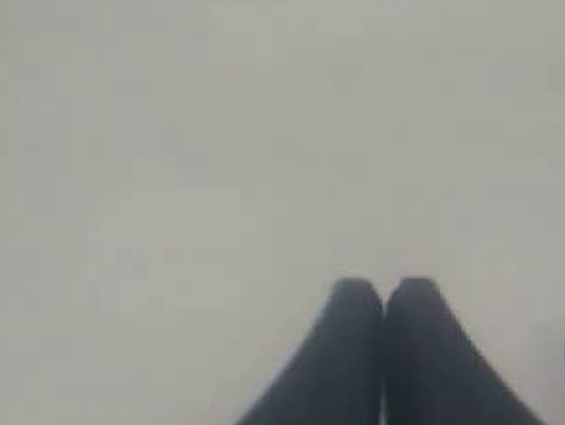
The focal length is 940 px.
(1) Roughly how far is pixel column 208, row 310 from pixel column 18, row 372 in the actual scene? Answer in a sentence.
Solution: Pixel column 18, row 372 lies at a distance from pixel column 208, row 310 of about 7 cm.
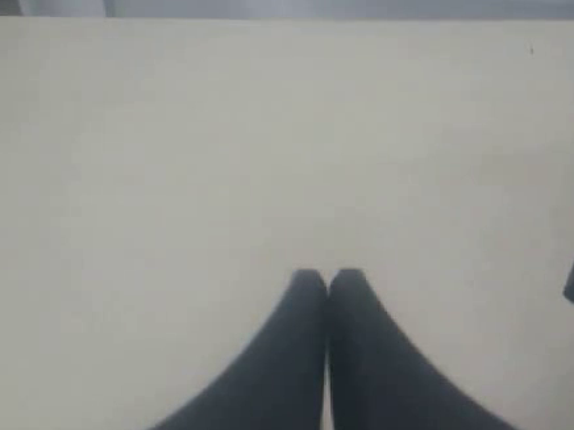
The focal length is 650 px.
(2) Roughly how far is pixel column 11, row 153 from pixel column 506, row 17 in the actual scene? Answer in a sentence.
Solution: Pixel column 506, row 17 lies at a distance from pixel column 11, row 153 of about 60 cm.
